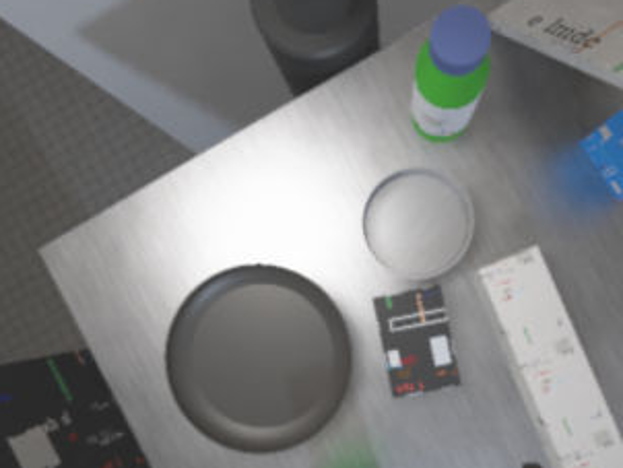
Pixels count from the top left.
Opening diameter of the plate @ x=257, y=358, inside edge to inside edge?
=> 132mm
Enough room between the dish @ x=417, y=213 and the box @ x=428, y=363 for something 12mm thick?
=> Nope
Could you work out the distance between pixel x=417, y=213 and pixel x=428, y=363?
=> 106mm
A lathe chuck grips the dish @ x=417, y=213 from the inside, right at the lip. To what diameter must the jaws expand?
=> 74mm
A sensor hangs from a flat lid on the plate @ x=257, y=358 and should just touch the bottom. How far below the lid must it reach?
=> 12mm
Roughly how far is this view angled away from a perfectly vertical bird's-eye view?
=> 11 deg
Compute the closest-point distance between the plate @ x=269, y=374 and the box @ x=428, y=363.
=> 20mm
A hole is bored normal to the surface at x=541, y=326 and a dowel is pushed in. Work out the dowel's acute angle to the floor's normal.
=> 0 deg
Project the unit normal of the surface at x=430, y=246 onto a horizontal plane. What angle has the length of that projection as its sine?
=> 0 deg
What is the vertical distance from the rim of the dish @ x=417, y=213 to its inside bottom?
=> 17mm
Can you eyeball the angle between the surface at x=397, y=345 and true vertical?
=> 90 deg
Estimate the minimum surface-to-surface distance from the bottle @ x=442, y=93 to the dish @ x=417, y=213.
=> 22mm
